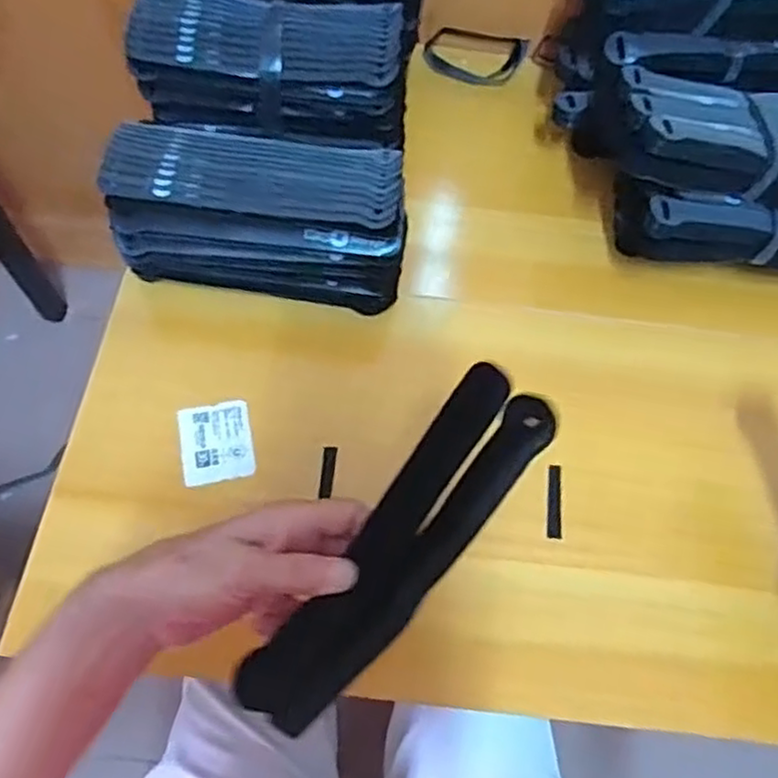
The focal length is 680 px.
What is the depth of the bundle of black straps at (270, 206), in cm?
50.5
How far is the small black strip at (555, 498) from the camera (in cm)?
48.2
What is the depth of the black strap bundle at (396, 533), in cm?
33.3
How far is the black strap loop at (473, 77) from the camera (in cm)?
66.3
